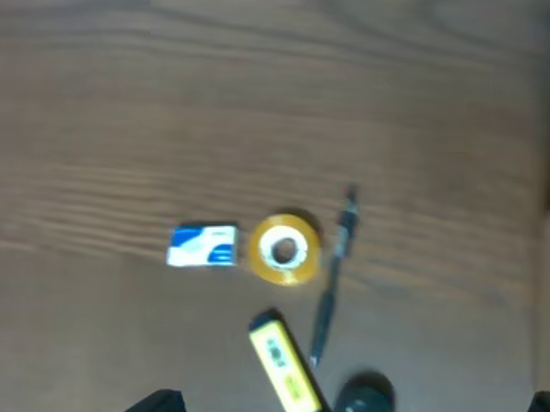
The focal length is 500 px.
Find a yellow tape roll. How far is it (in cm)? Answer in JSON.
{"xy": [283, 243], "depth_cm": 41.0}
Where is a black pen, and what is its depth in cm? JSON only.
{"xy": [349, 215], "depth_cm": 40.4}
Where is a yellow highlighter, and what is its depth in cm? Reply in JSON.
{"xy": [304, 408], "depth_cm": 37.2}
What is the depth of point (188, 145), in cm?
43.6
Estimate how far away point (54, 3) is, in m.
0.479
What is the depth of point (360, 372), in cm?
38.6
